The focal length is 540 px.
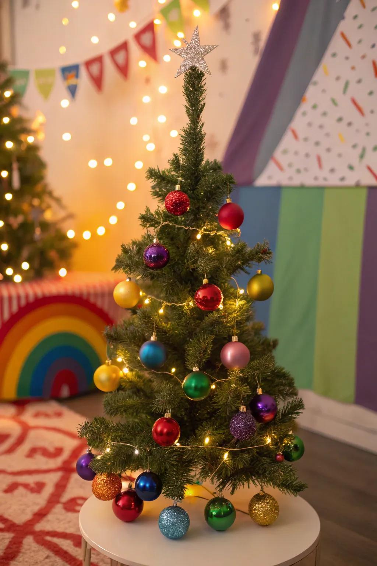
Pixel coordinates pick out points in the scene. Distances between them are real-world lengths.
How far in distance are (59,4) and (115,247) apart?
5.39 ft

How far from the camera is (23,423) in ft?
8.28

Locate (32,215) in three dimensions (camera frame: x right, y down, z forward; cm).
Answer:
(-102, -44, 352)

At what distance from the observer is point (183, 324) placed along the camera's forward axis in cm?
127

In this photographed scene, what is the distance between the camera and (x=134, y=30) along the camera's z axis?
316cm

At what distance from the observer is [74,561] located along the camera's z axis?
1.49m

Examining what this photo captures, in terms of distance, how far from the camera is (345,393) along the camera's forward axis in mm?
2381

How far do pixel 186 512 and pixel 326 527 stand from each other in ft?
2.44

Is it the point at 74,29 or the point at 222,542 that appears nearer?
the point at 222,542

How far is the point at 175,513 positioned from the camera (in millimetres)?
1112

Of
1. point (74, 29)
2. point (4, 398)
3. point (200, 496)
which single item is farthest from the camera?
point (74, 29)

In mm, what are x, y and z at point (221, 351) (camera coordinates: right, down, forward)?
(78, 163, 1283)

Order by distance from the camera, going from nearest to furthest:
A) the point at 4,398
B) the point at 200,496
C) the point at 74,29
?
the point at 200,496 → the point at 4,398 → the point at 74,29

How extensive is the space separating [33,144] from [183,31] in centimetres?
110

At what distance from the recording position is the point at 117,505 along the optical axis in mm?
1163

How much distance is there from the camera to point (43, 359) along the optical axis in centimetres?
280

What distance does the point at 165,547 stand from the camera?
1093 mm

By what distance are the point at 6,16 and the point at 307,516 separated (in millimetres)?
3876

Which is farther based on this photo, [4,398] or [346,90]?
[4,398]

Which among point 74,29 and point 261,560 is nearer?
point 261,560

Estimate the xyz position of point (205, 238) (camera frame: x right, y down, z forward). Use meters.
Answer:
(0.04, -0.11, 1.32)

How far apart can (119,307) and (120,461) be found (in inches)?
74.1

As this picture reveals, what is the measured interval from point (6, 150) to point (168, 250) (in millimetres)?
2137
